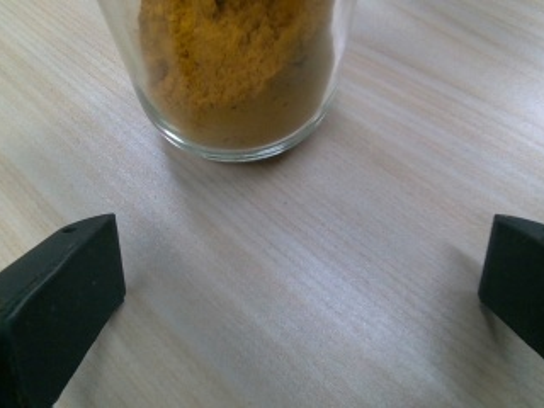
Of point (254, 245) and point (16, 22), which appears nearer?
point (254, 245)

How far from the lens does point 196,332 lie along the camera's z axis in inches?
4.17

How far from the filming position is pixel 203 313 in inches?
4.26

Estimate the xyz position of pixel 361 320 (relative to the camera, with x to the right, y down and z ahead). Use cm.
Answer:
(2.6, 3.4, 10.8)

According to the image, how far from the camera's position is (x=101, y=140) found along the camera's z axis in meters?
0.135

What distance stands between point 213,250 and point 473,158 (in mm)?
97

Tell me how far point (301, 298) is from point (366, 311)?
0.76 inches

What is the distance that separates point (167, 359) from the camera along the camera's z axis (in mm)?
102

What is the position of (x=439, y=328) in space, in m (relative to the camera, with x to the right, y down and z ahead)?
(0.048, 0.036, 0.107)

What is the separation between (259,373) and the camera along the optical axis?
0.101 meters

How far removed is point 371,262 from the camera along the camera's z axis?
4.56 inches

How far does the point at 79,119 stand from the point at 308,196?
0.301 ft

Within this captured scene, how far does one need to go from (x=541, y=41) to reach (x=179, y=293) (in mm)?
180

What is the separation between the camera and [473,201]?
0.125m

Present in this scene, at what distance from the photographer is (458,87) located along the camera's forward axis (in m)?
0.147

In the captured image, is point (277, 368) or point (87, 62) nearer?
point (277, 368)
